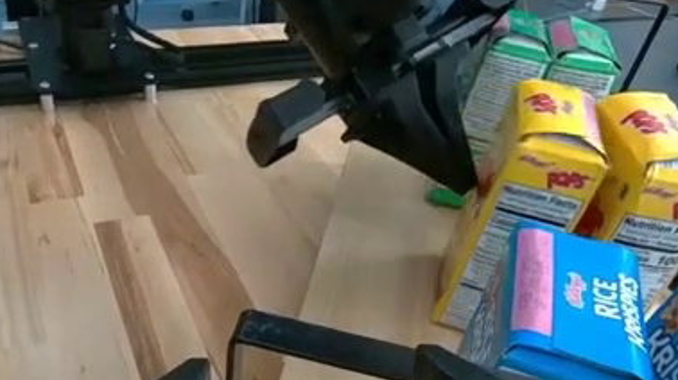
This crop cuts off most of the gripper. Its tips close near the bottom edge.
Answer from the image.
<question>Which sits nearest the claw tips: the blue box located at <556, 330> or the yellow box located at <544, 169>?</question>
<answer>The blue box.</answer>
